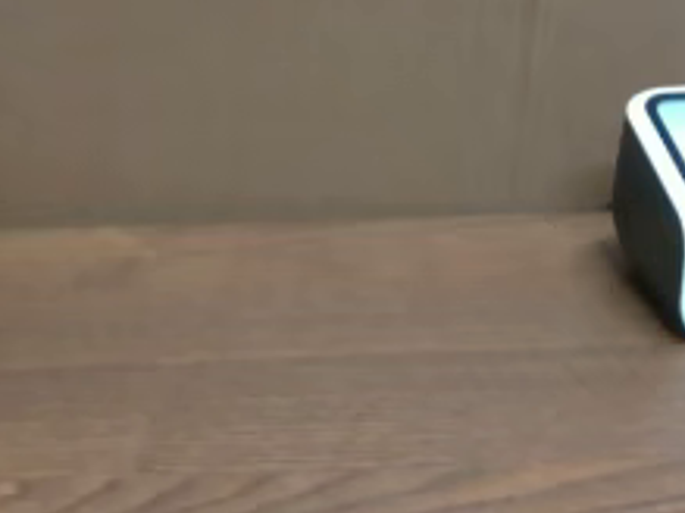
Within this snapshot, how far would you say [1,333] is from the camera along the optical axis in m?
0.495

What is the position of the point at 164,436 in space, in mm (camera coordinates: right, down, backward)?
(-75, 75, -416)

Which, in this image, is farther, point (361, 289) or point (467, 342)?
point (361, 289)

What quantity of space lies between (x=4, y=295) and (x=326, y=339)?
177mm

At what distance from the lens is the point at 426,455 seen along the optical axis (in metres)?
0.409

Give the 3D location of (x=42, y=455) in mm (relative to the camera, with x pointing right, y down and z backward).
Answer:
(-123, 81, -402)

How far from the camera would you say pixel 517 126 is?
620mm

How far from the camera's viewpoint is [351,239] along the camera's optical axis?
0.602 meters

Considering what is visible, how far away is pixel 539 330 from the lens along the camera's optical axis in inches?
19.94

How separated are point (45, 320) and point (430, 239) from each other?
0.746 feet

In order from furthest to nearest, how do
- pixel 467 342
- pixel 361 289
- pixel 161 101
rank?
1. pixel 161 101
2. pixel 361 289
3. pixel 467 342

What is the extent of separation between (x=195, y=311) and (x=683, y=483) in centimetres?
24.8

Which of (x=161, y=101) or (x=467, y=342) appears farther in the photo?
(x=161, y=101)

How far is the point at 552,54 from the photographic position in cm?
60.4

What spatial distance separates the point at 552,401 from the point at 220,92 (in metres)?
0.271

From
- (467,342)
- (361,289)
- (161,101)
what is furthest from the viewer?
(161,101)

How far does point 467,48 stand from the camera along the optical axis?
59.9cm

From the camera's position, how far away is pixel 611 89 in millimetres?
616

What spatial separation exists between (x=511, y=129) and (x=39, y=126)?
0.913 feet

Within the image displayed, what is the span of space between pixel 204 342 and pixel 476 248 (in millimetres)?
181

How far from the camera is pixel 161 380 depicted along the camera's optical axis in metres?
0.457

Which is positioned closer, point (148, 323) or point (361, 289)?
point (148, 323)

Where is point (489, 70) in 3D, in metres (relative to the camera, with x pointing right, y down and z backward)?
(0.083, -0.105, -0.605)
